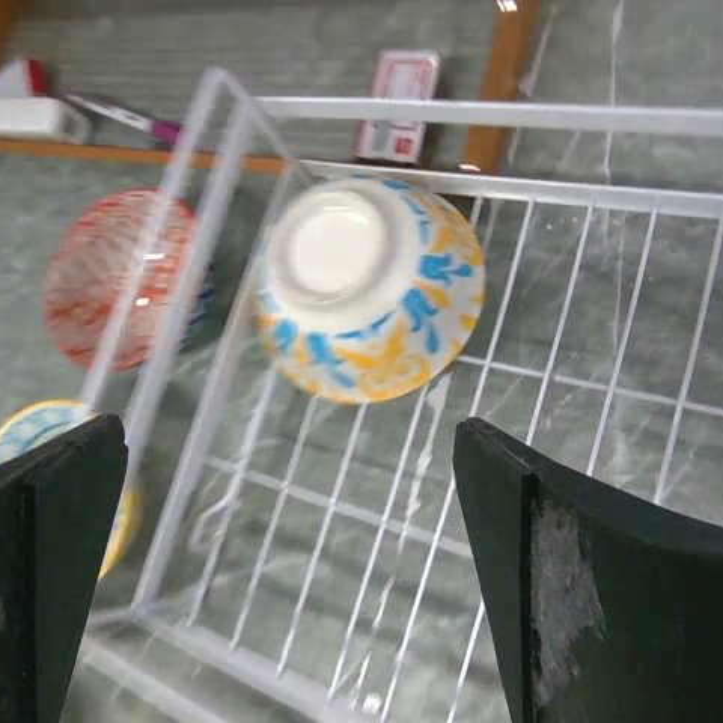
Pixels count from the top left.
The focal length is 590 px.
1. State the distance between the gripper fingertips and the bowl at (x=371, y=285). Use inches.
From the end effector fingertips to the bowl at (x=371, y=285) it is 4.6 in.
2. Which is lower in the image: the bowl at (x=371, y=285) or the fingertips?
In the image, the fingertips appear lower than the bowl at (x=371, y=285).
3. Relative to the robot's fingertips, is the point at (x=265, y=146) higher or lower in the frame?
The point at (x=265, y=146) is higher in the frame.
